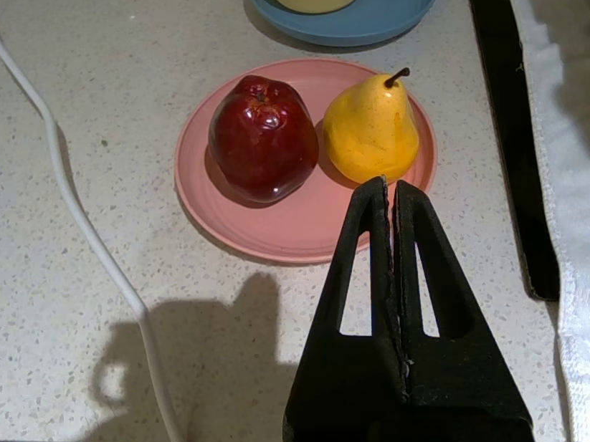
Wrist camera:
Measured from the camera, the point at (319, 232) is 34.0 centimetres away.
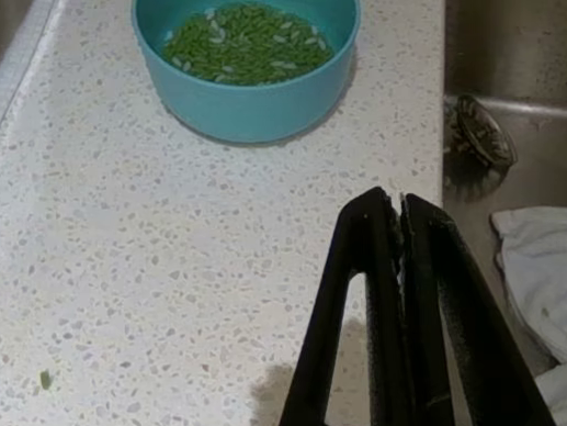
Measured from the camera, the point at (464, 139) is 60.0 centimetres away.
